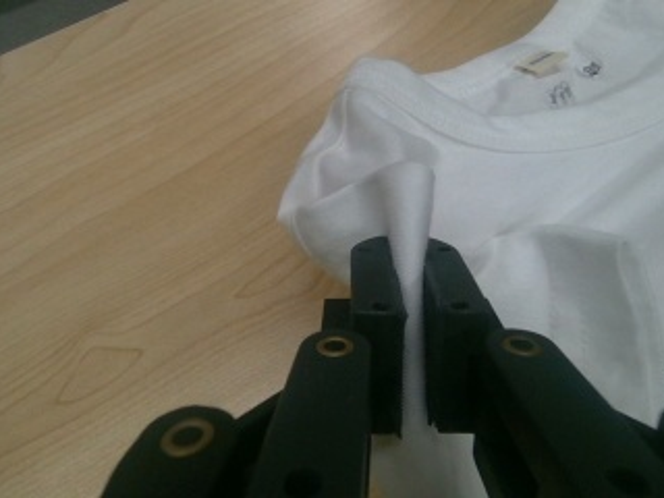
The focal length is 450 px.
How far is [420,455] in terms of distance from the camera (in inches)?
3.34

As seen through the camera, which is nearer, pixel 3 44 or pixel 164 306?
pixel 164 306

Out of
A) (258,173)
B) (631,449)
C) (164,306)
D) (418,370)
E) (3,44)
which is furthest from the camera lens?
(3,44)

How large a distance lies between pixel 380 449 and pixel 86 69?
23.3 centimetres

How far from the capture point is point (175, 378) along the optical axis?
0.156 m

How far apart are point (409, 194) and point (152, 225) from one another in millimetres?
123

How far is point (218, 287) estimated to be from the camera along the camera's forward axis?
0.170 meters

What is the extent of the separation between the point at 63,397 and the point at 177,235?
0.068 meters

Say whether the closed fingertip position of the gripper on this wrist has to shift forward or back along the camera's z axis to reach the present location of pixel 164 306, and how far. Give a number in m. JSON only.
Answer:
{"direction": "forward", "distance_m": 0.056}

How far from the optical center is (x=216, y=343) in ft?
0.527

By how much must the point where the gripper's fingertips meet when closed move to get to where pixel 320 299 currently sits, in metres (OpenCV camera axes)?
(-0.019, 0.011, 0.051)

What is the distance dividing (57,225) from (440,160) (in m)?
0.157

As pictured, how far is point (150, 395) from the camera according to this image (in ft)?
0.507

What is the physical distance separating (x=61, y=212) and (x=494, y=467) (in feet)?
0.627

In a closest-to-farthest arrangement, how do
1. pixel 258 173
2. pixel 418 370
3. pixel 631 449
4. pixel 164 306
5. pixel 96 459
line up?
pixel 631 449 < pixel 418 370 < pixel 96 459 < pixel 164 306 < pixel 258 173

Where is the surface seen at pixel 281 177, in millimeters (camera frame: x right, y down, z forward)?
(-21, -30, 190)

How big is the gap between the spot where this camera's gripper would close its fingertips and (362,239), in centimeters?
1.3

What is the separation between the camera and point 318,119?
0.665 feet

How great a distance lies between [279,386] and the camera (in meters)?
0.152

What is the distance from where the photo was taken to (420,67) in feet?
0.695

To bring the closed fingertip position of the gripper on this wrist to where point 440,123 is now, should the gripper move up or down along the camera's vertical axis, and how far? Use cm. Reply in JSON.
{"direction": "up", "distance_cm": 4.5}

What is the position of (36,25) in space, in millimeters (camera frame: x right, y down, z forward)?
(-757, -572, 1184)

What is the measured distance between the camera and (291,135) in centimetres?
19.9

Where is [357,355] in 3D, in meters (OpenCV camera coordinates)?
(0.004, 0.016, 0.068)

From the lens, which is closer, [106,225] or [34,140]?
[106,225]

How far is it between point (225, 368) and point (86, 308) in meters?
0.060

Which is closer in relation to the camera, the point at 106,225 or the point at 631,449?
the point at 631,449
